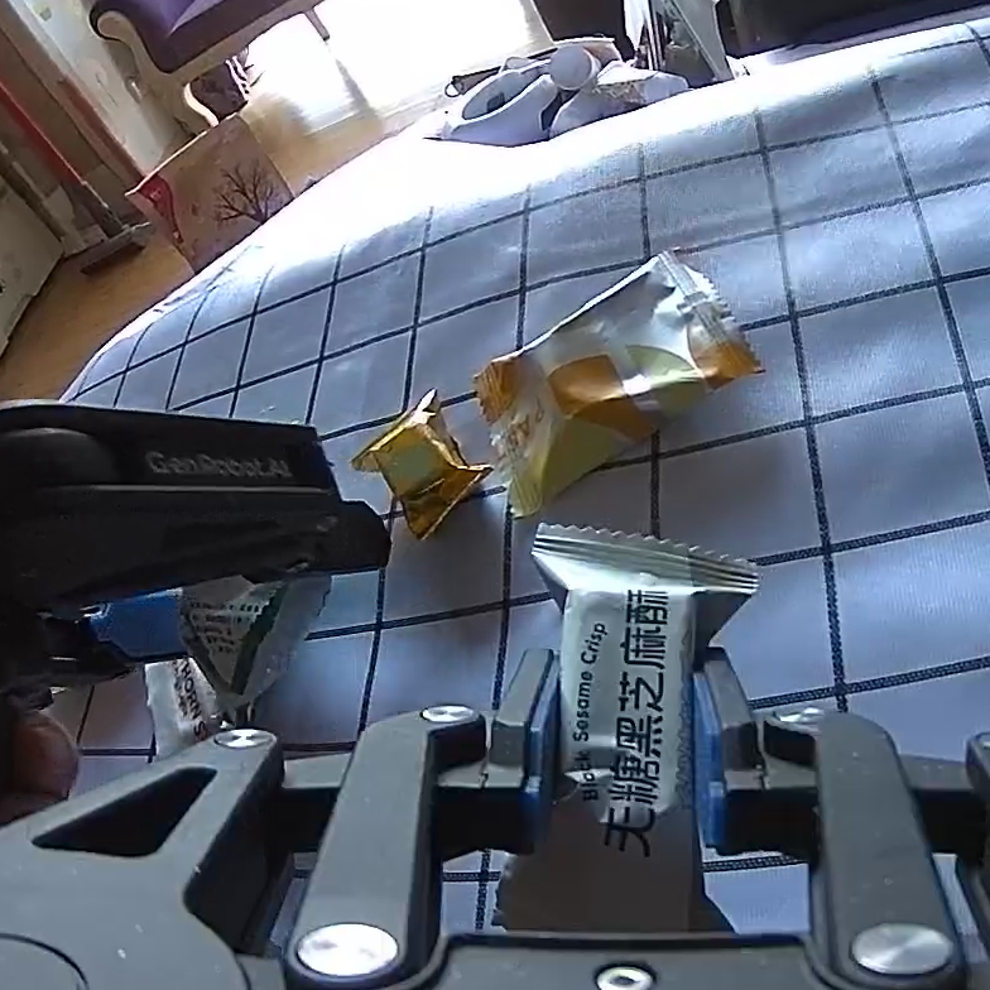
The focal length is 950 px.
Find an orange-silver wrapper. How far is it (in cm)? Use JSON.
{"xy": [652, 345], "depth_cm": 24.7}
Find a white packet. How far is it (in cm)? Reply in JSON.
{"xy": [616, 858], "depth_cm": 11.6}
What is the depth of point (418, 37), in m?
2.374
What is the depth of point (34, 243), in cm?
229.6
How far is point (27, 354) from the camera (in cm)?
210.6
